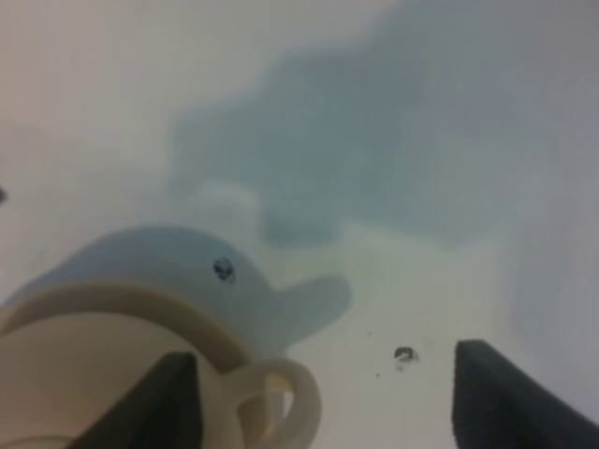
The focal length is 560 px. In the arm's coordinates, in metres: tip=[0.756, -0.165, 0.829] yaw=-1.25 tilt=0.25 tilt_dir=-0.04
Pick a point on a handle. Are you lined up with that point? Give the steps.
Handle: at (246, 383)
Where the gripper would land: (292, 281)
Error right in the picture ≈ -0.016 m
Error up in the picture ≈ -0.027 m
Picture right, in the arm's axes = (cos(yaw), sin(yaw)) = (cos(-1.25), sin(-1.25)) = (0.315, -0.949)
Picture up, in the arm's axes = (-sin(yaw), cos(yaw)) = (0.949, 0.315)
Move = error right × picture right + error up × picture up = -0.016 × (0.315, -0.949) + (-0.027) × (0.949, 0.315) = (-0.031, 0.007) m
Target = tip + move = (0.756, -0.165) + (-0.031, 0.007) = (0.725, -0.158) m
Distance to move = √((-0.031)² + 0.007²) = 0.032 m
Lined up (within 0.02 m)? 0.032 ≥ 0.02, so no
